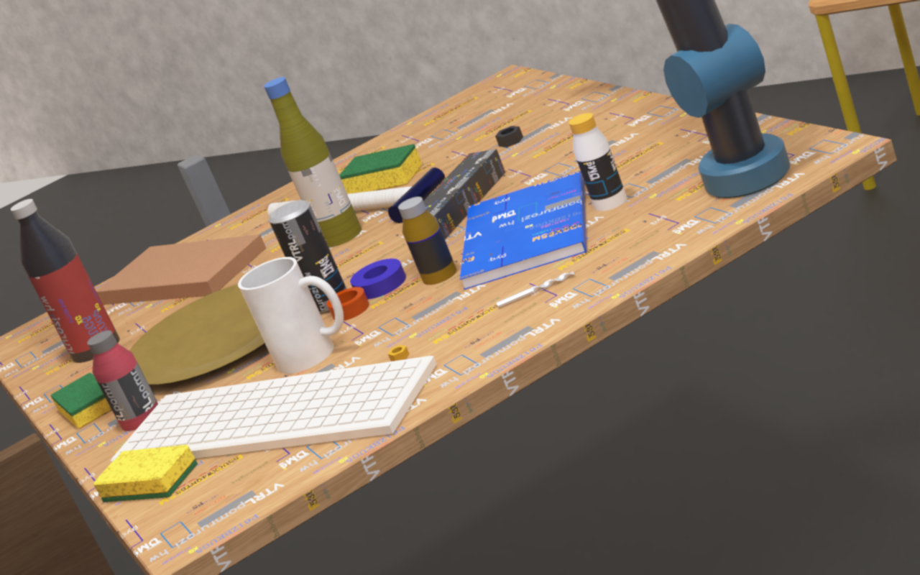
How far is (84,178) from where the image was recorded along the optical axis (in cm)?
620.1

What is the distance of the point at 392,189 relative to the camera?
2198 mm

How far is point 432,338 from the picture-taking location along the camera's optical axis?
179.3 cm

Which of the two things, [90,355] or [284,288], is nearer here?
[284,288]

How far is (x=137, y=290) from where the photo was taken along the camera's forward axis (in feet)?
7.31

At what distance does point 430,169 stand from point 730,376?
45.56 inches

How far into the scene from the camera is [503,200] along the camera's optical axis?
204.4 cm

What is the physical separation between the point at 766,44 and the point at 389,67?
1305 mm

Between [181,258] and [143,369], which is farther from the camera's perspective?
[181,258]

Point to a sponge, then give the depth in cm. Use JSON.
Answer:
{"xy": [145, 474], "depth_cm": 168.8}

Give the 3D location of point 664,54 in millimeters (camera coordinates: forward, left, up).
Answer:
(4604, -583, 665)

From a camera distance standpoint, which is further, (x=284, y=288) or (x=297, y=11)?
(x=297, y=11)

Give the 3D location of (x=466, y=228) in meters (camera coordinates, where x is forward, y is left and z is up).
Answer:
(2.004, -0.008, 0.073)

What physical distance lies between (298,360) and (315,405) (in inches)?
5.32

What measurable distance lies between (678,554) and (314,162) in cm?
102.0

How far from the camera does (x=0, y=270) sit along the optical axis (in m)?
5.53

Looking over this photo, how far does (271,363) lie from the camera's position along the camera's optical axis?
1.89m

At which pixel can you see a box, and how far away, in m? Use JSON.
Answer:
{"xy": [464, 188], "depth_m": 2.085}

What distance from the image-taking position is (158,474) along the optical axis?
5.502 ft
